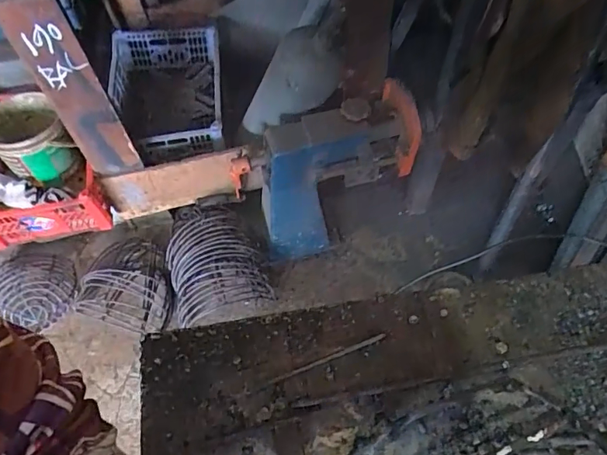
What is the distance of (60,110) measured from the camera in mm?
1060

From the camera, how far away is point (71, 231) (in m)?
1.278

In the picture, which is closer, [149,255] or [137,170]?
[137,170]

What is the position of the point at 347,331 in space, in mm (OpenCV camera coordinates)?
(32, 75, 341)

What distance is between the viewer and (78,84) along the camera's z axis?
0.981 metres

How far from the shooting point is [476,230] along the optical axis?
1.363 m

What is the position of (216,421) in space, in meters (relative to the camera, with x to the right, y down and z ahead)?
(-0.058, 0.129, 0.313)

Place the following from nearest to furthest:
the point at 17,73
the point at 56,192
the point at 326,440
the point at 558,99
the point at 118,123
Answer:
the point at 326,440, the point at 558,99, the point at 118,123, the point at 56,192, the point at 17,73

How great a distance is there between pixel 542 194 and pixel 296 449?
1.301 meters

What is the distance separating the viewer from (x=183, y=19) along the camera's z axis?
1.623m

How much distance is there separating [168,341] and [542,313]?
0.899 ft

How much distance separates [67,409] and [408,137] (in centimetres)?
94.6

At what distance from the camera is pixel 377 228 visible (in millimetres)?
1476

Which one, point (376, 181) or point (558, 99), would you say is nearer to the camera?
point (558, 99)

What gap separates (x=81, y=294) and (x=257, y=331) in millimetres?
1145

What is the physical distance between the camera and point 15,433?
0.202m

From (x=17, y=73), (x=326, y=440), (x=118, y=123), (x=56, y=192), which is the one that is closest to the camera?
(x=326, y=440)

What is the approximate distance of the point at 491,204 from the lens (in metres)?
1.346

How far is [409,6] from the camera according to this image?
1063 mm

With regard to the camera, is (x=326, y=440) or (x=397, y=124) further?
(x=397, y=124)

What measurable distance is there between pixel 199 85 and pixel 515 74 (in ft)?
3.639

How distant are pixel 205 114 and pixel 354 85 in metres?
0.626

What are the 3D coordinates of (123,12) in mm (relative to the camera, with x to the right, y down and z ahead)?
(-621, -744, 1622)
